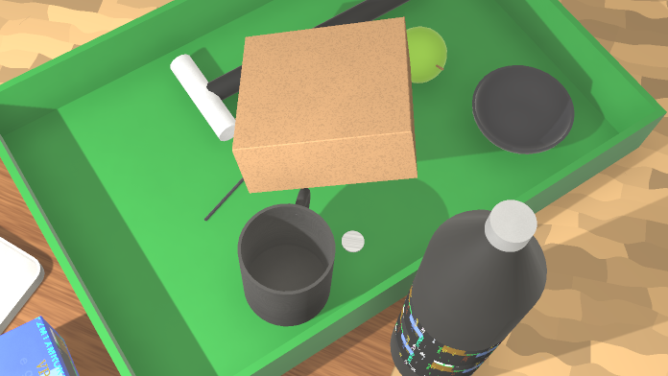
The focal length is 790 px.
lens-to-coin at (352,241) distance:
83.3cm
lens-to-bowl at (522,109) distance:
91.2cm
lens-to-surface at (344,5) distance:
97.2cm
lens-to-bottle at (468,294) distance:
55.3cm
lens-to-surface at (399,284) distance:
75.3cm
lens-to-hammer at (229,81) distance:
88.6cm
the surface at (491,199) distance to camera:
86.5cm
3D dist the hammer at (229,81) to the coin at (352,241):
22.8cm
